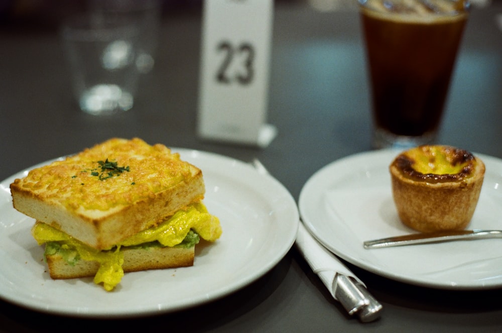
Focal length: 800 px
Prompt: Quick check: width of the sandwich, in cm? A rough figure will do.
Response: 10 cm

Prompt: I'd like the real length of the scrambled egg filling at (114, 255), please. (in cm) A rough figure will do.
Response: Probably 12 cm.

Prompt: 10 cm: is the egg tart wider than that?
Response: nope

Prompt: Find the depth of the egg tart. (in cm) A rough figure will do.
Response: Roughly 56 cm.

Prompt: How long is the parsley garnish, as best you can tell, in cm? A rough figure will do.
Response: About 3 cm.

